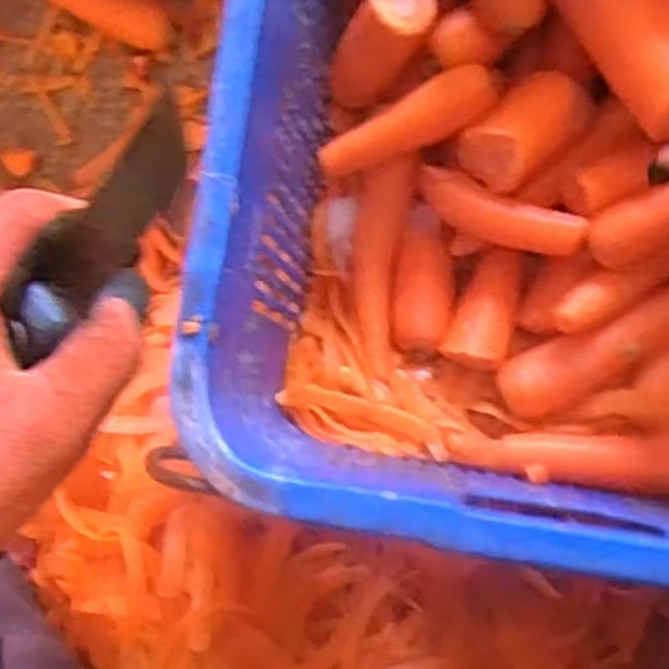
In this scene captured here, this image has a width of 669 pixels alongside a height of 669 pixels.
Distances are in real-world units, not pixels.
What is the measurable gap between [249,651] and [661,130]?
1.391 feet

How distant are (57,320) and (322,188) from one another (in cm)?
46.5

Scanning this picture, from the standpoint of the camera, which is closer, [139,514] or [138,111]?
[139,514]

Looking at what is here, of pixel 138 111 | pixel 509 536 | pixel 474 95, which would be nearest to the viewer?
pixel 509 536

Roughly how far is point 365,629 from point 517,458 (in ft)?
0.536

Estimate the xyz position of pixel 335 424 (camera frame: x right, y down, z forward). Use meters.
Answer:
(0.000, 0.069, 0.670)

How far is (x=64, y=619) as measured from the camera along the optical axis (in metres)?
0.598

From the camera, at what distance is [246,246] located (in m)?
0.514

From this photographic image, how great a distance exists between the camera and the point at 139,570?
55.0 cm

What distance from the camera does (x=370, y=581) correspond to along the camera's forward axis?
24.71 inches

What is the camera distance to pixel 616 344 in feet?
2.083

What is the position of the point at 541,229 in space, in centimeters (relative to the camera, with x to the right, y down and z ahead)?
(14.0, -7.0, 62.8)

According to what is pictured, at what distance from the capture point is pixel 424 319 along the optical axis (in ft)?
2.245

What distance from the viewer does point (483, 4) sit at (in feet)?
2.068

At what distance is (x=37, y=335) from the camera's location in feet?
0.828

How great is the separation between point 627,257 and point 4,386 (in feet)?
1.555

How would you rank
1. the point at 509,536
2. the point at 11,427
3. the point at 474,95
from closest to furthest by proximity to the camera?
the point at 11,427
the point at 509,536
the point at 474,95

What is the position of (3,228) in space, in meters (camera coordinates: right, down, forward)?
(-0.095, -0.030, 0.249)

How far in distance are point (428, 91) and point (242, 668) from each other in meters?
0.406

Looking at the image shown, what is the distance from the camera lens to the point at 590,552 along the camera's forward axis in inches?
17.52

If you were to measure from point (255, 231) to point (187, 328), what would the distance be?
0.095m

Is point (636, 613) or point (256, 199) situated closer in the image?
point (256, 199)
